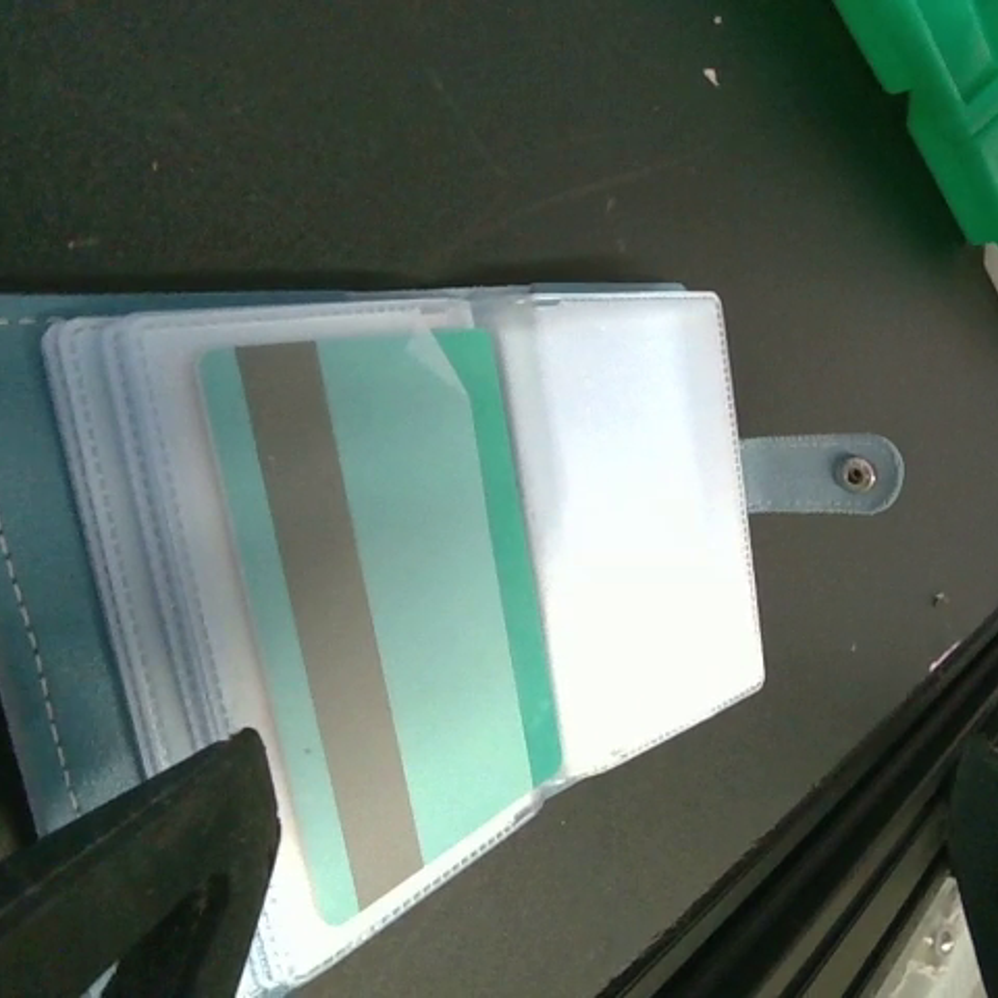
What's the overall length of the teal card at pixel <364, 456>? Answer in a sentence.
I'd put the teal card at pixel <364, 456> at 8.4 cm.
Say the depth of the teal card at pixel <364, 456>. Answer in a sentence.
It's roughly 12.4 cm from the lens.
